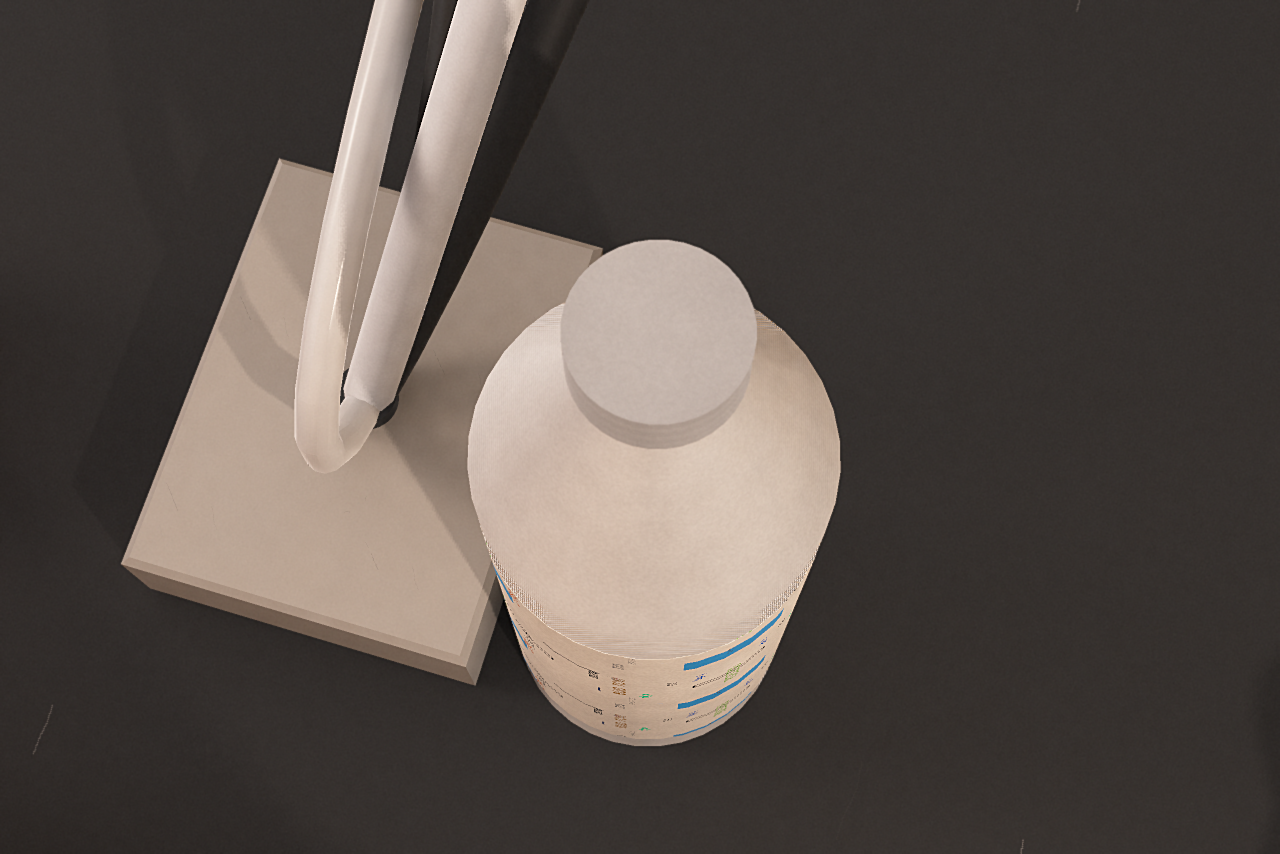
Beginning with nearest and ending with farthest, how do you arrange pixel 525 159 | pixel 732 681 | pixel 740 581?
pixel 740 581
pixel 732 681
pixel 525 159

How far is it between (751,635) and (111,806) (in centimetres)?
20.4

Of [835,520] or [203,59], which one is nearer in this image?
[835,520]

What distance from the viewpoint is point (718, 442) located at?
0.981 feet

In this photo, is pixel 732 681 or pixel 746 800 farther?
pixel 746 800

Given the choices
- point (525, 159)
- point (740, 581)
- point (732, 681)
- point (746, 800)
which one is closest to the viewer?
point (740, 581)

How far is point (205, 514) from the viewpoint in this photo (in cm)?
46.2

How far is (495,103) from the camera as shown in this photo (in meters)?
0.415

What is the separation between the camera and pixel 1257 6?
54.3cm

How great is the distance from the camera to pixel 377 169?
1.289 feet

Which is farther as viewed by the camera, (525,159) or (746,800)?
(525,159)

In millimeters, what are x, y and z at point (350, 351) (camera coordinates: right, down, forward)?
(-75, -20, 475)

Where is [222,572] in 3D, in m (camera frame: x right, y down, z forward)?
(-0.105, 0.037, 0.458)

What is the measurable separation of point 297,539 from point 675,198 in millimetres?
149

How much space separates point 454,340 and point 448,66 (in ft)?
0.365

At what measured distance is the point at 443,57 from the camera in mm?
380

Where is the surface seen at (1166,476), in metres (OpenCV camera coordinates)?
(0.144, 0.014, 0.500)

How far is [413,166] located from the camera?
15.69 inches

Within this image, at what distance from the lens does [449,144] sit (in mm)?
390

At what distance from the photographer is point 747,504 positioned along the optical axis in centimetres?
31.3

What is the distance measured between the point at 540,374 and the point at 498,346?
161 mm

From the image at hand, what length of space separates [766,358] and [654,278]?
4.5 cm

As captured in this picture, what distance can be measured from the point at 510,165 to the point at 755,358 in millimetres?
132
